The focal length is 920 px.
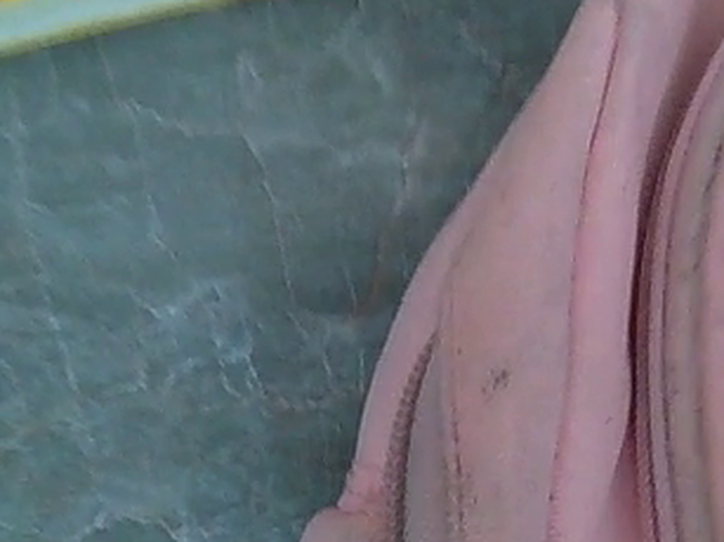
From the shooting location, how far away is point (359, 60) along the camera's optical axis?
0.184 m

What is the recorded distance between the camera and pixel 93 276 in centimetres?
18.2

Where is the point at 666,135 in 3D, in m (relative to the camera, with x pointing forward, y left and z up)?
(0.124, -0.041, 0.018)

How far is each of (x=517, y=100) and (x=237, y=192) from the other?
0.189ft

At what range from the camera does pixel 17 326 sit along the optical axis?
0.181 meters

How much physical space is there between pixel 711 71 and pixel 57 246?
0.121m

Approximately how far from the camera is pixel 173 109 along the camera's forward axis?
18.3cm

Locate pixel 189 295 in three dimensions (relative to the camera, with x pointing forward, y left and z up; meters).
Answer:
(0.182, 0.033, -0.005)

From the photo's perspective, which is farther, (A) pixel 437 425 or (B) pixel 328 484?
(B) pixel 328 484

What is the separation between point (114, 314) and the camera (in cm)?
18.2

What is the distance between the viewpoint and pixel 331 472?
182 millimetres

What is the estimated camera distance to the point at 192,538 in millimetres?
181

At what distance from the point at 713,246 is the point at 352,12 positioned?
9.2 cm

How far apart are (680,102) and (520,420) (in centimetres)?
5.1

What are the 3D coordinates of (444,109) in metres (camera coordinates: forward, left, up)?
(0.184, -0.017, 0.031)

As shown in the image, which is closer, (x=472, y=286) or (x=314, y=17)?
(x=472, y=286)

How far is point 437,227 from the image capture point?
183 millimetres

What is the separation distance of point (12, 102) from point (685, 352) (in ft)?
0.429

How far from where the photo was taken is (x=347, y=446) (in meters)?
0.182

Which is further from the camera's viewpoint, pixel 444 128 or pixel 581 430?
pixel 444 128

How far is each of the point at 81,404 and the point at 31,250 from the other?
0.030 m
